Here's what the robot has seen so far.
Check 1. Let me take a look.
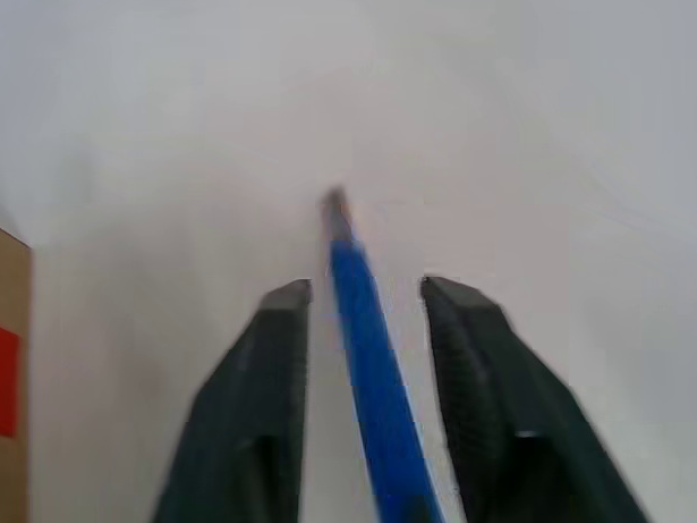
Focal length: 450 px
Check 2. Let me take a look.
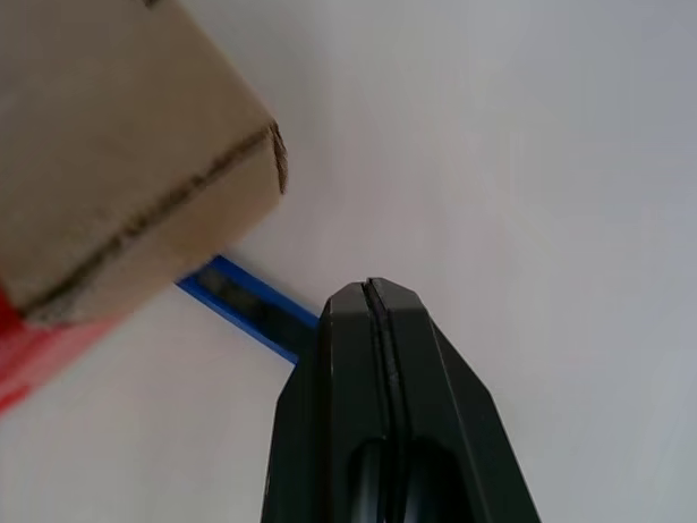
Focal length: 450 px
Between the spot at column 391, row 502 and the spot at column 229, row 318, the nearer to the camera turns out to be the spot at column 391, row 502.
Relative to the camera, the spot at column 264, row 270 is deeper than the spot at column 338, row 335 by 6.9 cm.
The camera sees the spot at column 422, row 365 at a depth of 6.5 cm.
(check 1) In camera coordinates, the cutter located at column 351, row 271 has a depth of 13.2 cm.
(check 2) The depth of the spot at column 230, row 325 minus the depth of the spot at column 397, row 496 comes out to 7.4 cm.
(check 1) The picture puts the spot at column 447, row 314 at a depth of 8.1 cm.
